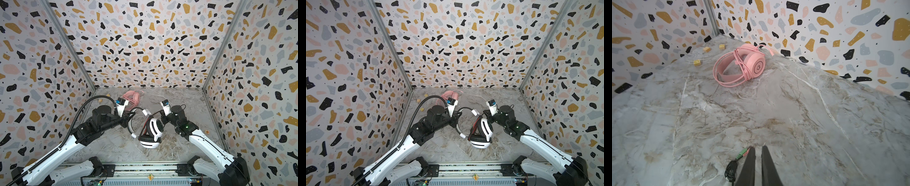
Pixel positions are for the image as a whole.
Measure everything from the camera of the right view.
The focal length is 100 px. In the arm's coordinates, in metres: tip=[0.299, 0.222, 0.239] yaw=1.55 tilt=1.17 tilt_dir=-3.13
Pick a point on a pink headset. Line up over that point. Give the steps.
Pink headset: at (740, 64)
Going straight down, the gripper lands at: (762, 174)
Error right in the picture ≈ -0.075 m
Error up in the picture ≈ 0.327 m
Picture right, in the arm's axes = (cos(yaw), sin(yaw)) = (cos(1.55), sin(1.55)) = (0.021, 1.000)
Picture up, in the arm's axes = (-sin(yaw), cos(yaw)) = (-1.000, 0.021)
Move = error right × picture right + error up × picture up = -0.075 × (0.021, 1.000) + 0.327 × (-1.000, 0.021) = (-0.329, -0.068) m
Target = tip + move = (0.299, 0.222) + (-0.329, -0.068) = (-0.030, 0.154) m
Length of the move = √((-0.329)² + (-0.068)²) = 0.336 m
Lined up before moving (within 0.02 m)? 0.336 ≥ 0.02, so no
